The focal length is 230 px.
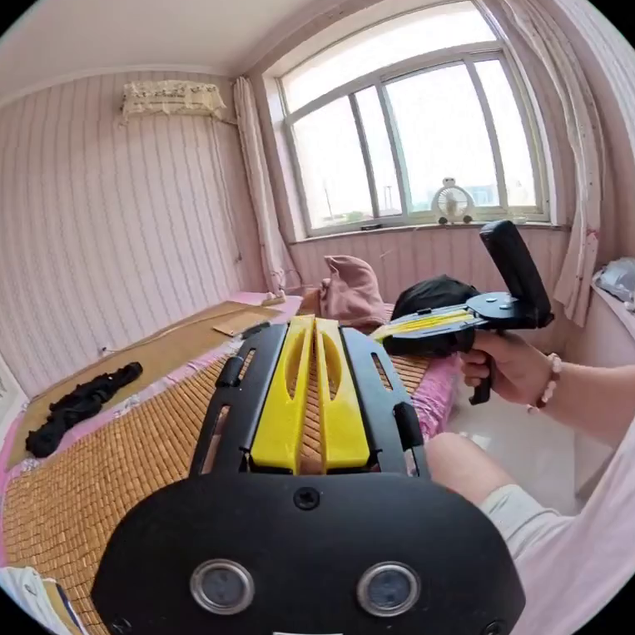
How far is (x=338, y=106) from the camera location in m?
1.734

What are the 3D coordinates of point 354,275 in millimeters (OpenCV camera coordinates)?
(159, -179, 972)

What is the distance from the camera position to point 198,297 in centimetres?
209.8

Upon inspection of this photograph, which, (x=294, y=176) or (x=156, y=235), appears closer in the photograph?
(x=156, y=235)

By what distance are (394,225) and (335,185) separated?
0.765 metres

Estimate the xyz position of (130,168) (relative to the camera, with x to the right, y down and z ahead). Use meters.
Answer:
(-1.654, -1.312, 1.404)

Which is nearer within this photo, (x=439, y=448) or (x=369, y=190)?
(x=439, y=448)

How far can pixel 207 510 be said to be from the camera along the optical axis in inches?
1.61

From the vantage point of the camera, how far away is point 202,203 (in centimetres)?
200.4

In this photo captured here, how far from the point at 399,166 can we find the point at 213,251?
190.7cm

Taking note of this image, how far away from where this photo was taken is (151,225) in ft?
5.490

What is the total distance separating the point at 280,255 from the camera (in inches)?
95.63

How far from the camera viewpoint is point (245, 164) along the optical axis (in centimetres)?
222.4

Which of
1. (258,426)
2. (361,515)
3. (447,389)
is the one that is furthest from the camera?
(447,389)

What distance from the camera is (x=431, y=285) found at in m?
0.911

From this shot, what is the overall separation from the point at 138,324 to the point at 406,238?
233.9 centimetres

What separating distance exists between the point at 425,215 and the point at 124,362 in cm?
244.0

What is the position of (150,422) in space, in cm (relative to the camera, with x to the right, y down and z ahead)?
(-61.4, 38.6, 67.8)

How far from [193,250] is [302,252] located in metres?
1.095

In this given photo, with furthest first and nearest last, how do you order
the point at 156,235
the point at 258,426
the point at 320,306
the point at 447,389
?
the point at 156,235 → the point at 320,306 → the point at 447,389 → the point at 258,426

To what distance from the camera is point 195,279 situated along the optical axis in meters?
2.056

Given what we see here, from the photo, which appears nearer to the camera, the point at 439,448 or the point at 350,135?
the point at 439,448

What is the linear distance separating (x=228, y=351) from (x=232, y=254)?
5.008ft
